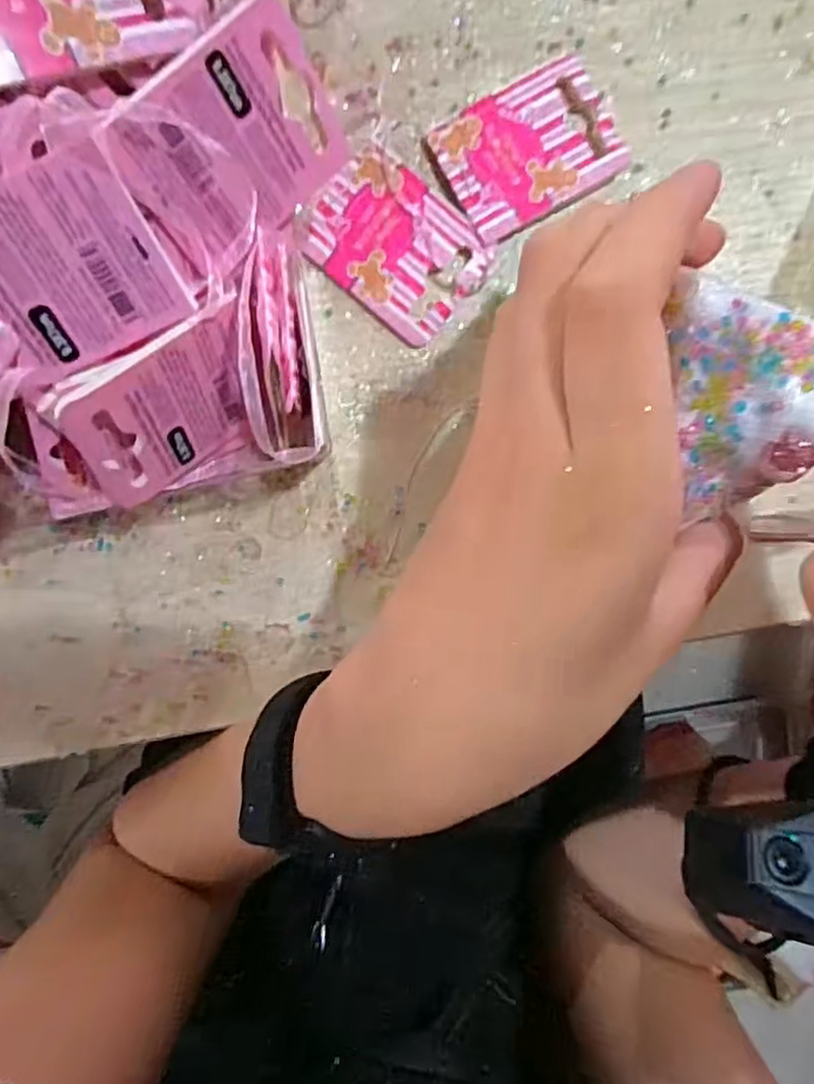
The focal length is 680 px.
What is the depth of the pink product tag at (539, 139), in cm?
23.6
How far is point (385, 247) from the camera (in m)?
0.236
